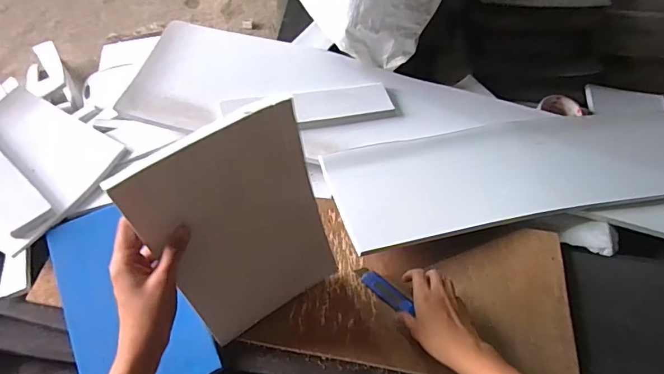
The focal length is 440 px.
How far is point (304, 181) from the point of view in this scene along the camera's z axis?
46.6 cm

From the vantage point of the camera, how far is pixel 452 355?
1.467 feet

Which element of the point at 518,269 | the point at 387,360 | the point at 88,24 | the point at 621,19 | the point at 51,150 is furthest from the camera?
the point at 88,24

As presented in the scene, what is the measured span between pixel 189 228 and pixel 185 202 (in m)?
0.028

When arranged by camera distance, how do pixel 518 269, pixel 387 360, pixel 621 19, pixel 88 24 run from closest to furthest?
pixel 387 360
pixel 518 269
pixel 621 19
pixel 88 24

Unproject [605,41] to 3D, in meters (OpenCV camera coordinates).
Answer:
(0.532, -0.283, 0.861)

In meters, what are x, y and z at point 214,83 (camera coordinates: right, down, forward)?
(-0.199, -0.175, 0.748)

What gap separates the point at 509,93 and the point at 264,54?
523 millimetres

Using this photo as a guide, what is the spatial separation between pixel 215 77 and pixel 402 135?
33.6cm

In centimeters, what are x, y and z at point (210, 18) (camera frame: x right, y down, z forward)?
(-29.4, -40.7, 106.9)

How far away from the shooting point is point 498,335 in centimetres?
56.4

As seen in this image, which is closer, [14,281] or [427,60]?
[14,281]

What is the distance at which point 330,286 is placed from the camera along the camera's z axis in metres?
0.595

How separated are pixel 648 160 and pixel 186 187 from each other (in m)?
0.909

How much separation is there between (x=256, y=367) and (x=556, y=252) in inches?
16.99

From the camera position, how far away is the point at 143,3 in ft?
3.597

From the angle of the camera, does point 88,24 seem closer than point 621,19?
No

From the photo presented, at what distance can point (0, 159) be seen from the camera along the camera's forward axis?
0.650 meters

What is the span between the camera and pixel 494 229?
635mm

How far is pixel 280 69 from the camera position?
786 millimetres

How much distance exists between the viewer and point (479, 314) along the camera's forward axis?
1.900 ft

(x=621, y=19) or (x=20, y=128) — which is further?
(x=621, y=19)

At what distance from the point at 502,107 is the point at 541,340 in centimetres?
43.9
